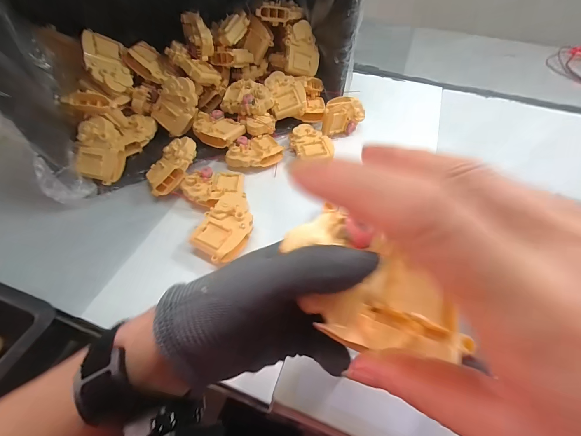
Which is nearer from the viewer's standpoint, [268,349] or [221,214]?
[268,349]

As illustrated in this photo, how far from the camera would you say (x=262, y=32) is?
0.563 meters

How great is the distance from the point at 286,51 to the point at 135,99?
0.296m

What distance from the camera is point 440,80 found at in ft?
2.509

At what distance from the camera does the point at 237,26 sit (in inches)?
20.42

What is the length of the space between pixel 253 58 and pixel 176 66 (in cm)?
14.7

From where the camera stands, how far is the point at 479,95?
2.437ft

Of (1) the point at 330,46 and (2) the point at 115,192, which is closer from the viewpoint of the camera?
(2) the point at 115,192

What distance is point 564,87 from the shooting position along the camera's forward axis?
76.8cm

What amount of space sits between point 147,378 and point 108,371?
0.020 m

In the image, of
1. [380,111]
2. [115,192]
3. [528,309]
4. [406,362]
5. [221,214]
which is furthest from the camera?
[380,111]

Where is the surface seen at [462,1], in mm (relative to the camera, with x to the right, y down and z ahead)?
(745, -940, 1270)

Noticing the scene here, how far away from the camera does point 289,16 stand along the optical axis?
55.8 cm

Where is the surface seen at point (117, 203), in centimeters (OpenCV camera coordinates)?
(-27.4, -2.3, 46.3)

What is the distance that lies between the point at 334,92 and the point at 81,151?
1.549ft

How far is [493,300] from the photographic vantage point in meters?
0.070

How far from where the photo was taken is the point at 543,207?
0.084m

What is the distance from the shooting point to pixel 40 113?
41.1 centimetres

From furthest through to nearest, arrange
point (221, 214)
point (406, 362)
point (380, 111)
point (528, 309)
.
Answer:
point (380, 111) > point (221, 214) > point (406, 362) > point (528, 309)

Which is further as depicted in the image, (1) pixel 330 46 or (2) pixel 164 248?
(1) pixel 330 46

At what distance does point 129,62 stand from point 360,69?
565mm

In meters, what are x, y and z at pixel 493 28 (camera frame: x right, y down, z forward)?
(0.887, -0.825, 1.276)

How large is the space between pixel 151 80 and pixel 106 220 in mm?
261
